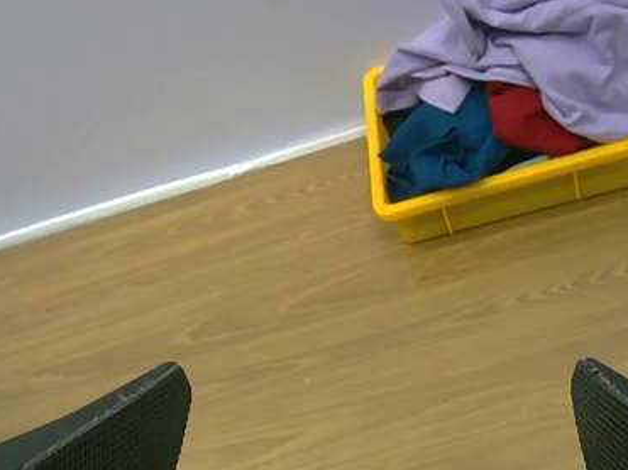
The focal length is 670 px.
- Need the closer of pixel (203, 384) and pixel (291, 76) to the camera.
- Pixel (203, 384).
- Need the closer of pixel (432, 349) and pixel (242, 335) to the camera.
- Pixel (432, 349).
- depth of pixel (327, 416)
Don't use digits.
- Fifty-six centimetres.
- Please tell me the depth of pixel (380, 445) as seen from the camera. Don't use digits.
- Fifty-two centimetres.
- Quick one: depth of pixel (532, 142)? Don't use digits.
- Fifty-seven centimetres.
- Can you estimate how far pixel (327, 416) is from pixel (242, 335)? Don't use digits.
- Fourteen centimetres.
- From pixel (432, 349), how far is pixel (203, 384)? Don't use digits.
- Twenty-two centimetres.
